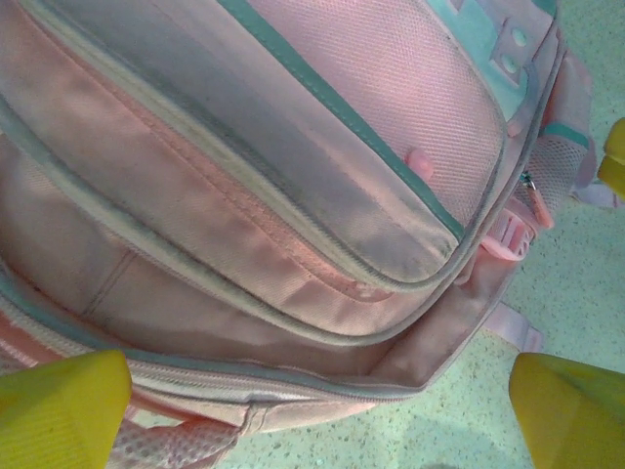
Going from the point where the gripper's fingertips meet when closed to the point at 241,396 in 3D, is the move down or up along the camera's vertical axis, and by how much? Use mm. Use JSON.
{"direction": "down", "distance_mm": 25}

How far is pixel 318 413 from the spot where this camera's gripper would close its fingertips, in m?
0.077

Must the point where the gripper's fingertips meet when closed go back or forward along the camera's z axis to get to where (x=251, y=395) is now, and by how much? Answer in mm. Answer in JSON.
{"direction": "forward", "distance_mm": 47}

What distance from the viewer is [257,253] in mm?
139

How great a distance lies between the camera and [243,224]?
13.6cm

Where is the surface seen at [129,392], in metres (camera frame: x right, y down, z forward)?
(-0.046, 0.040, 0.095)

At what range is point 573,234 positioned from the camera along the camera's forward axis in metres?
0.372

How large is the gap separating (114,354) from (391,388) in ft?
0.406

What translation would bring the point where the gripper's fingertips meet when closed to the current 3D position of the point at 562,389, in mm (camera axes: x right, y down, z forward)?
(48, -4, -19)

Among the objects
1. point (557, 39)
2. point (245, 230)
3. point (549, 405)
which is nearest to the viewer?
point (549, 405)

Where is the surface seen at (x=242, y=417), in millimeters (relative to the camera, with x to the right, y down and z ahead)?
(-26, 69, 142)

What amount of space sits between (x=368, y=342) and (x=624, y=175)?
17.1cm

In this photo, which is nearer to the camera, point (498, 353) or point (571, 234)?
point (498, 353)

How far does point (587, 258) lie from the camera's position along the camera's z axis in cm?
37.6

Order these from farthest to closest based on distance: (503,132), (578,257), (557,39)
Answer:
1. (578,257)
2. (557,39)
3. (503,132)

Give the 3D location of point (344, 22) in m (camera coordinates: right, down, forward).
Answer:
(0.014, -0.096, 0.171)

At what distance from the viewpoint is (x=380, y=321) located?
0.173 metres

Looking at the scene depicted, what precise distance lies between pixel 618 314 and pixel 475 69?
330 millimetres

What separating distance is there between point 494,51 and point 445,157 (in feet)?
0.322

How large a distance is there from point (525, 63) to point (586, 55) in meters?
0.277

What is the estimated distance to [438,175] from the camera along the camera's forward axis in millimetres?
185

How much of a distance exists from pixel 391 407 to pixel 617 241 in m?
0.335

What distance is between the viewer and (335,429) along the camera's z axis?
23.0 centimetres

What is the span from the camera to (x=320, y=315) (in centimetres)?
15.5

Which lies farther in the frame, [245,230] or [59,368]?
[245,230]

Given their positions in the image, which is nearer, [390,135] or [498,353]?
[390,135]

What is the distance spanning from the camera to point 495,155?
0.211 meters
